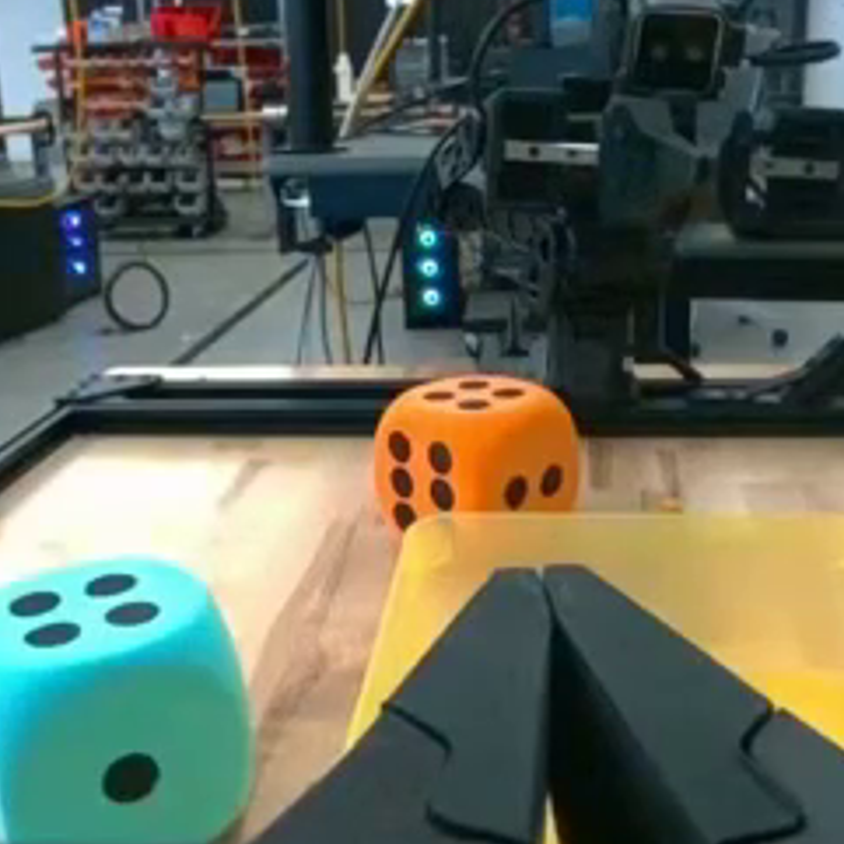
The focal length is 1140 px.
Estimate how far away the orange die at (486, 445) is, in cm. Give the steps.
Actual span ≈ 10.4 cm
Endpoints: (376, 458), (575, 436)
Apparent span = √((575 − 376)² + (458 − 436)²) = 200 px
Depth = focal length × actual span ÷ apparent span = 1140 × 10.4 ÷ 200 = 59.3 cm
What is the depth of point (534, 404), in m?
0.571
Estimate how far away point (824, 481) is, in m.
0.674
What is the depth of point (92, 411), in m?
0.815
